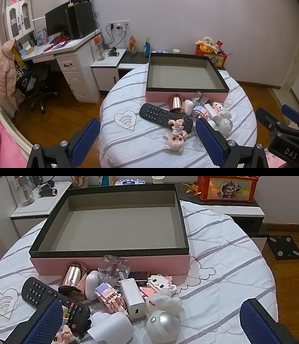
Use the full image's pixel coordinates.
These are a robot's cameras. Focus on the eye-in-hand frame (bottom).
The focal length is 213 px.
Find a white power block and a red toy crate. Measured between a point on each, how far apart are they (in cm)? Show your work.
White power block: at (132, 298), depth ≈ 28.9 cm
Red toy crate: at (226, 185), depth ≈ 108.4 cm
Gap in the image plane ≈ 58.4 cm
Depth gap = 108.4 - 28.9 = 79.5 cm
Distance = √(gap in the image plane² + depth gap²) = √(58.4² + 79.5²) = 98.6 cm
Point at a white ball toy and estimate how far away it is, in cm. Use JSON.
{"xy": [164, 326], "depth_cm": 24.8}
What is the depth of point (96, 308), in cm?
31.5
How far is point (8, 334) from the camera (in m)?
0.27
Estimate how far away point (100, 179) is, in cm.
120.7
